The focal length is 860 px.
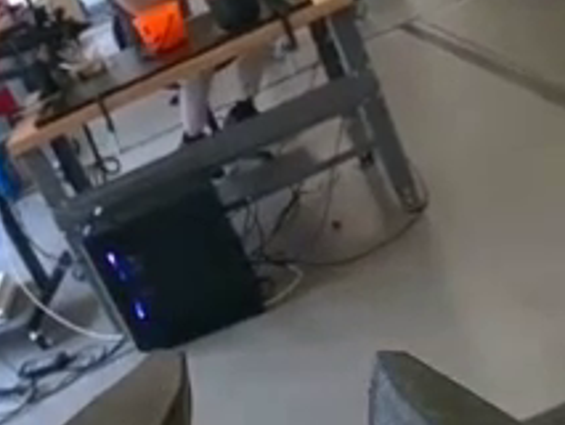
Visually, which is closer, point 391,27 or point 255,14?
point 255,14

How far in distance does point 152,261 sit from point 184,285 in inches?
5.68

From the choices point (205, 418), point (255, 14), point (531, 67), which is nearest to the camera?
point (205, 418)

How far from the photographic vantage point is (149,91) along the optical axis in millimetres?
2981

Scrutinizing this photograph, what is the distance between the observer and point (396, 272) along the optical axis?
115.91 inches

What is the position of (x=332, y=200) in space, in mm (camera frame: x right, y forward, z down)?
(203, 3665, -47)

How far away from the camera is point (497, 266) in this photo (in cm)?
274.3

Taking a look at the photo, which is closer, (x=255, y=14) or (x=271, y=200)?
(x=255, y=14)

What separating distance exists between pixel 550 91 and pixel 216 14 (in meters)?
1.52

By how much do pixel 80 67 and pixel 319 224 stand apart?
46.53 inches

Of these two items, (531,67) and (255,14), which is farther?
(531,67)

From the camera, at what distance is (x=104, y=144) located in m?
3.62

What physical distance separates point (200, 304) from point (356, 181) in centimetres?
102.7

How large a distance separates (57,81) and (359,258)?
1.44m

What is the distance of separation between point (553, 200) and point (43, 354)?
79.20 inches

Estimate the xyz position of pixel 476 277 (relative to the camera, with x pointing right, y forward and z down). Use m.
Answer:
(0.595, 2.726, 0.205)

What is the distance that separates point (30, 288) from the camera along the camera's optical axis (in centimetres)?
370.8

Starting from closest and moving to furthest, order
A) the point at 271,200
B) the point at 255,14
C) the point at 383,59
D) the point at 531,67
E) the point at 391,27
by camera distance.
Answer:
the point at 255,14, the point at 271,200, the point at 531,67, the point at 383,59, the point at 391,27

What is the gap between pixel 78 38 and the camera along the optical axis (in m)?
3.55

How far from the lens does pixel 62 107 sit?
3067 millimetres

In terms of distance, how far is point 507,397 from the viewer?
2177mm

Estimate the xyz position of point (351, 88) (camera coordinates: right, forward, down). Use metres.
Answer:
(0.242, 3.181, -0.446)

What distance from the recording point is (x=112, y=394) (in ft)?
0.28
